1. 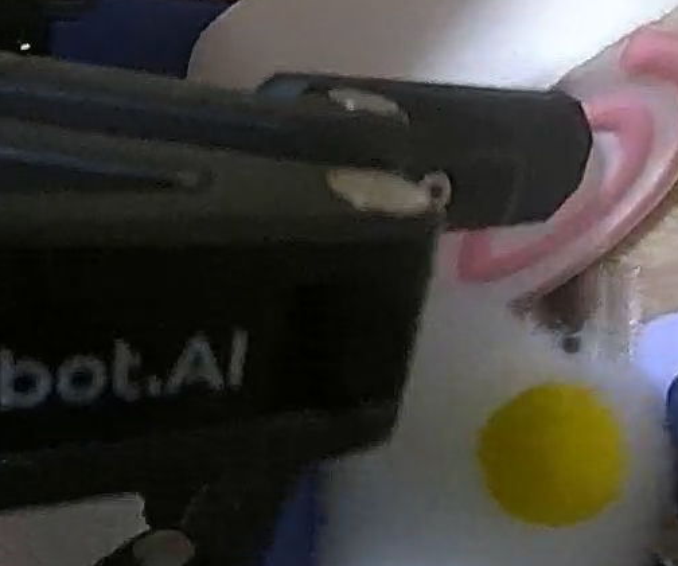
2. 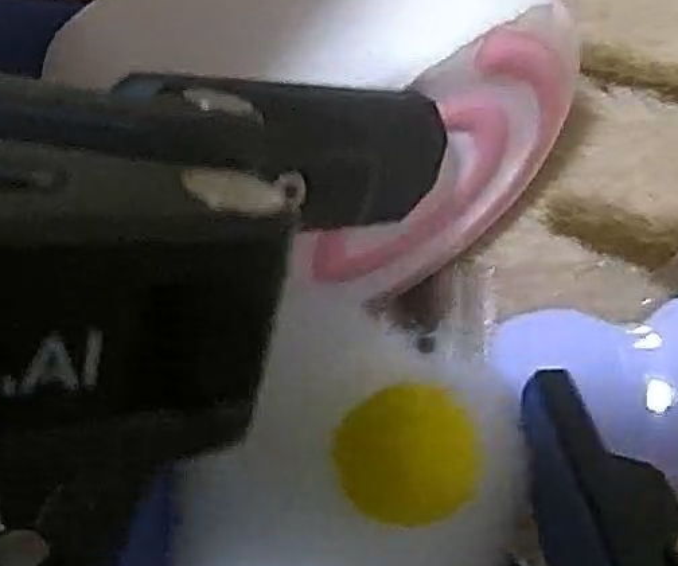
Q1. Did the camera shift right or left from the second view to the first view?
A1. left

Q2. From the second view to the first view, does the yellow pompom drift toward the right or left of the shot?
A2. right

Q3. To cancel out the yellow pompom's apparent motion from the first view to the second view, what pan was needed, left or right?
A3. left

